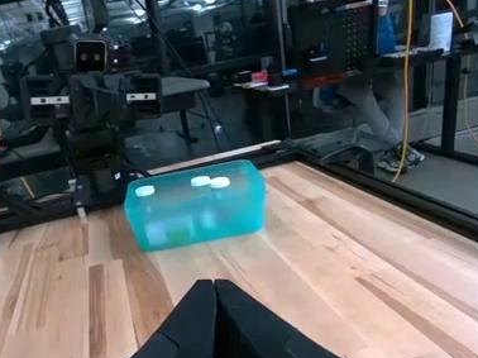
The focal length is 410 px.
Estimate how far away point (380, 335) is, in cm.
31.9
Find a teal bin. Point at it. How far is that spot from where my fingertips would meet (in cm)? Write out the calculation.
Where the fingertips would meet: pixel (218, 294), depth ≈ 10.9 cm
Teal bin: pixel (196, 216), depth ≈ 51.5 cm
Forward = object depth - fingertip depth = 51.5 - 10.9 = 40.6 cm
Right of the fingertips ≈ 1.1 cm
Down from the fingertips ≈ -2.9 cm
Total distance = sqrt(forward^2 + right^2 + down^2) = sqrt(40.6^2 + 1.1^2 + (-2.9)^2) = 40.7 cm
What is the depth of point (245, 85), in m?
2.703
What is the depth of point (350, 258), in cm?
42.7
